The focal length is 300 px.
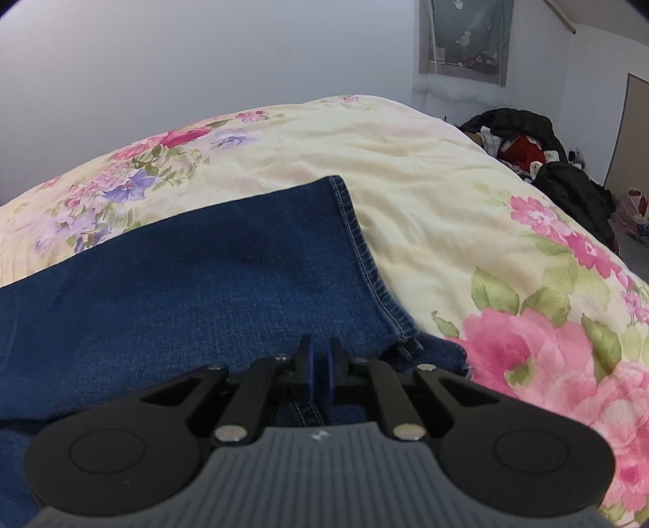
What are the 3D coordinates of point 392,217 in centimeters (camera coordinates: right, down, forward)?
(6.9, -5.4, 28.7)

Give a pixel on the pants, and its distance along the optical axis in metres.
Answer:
(195, 284), 0.218 metres

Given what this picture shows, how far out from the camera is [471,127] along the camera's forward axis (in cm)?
175.5

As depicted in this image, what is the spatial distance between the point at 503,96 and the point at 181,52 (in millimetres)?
2182

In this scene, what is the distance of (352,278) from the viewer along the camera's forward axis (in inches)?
8.31

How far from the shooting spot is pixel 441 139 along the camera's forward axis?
16.89 inches

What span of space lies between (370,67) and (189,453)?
6.376 ft

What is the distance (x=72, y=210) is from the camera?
0.38 meters

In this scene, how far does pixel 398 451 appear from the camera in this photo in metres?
0.05

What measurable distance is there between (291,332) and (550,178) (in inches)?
63.14

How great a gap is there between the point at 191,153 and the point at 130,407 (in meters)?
0.49

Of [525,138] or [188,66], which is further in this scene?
[525,138]

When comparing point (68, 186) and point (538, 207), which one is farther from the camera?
point (68, 186)

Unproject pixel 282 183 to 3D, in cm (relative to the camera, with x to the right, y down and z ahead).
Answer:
(-4.7, -10.8, 35.5)

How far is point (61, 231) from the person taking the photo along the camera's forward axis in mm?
336

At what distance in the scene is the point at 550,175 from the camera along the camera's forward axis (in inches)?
45.40

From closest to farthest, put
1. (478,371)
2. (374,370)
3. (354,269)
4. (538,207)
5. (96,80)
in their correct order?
1. (374,370)
2. (478,371)
3. (354,269)
4. (538,207)
5. (96,80)

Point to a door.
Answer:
(633,122)

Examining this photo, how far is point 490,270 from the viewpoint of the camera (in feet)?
0.74
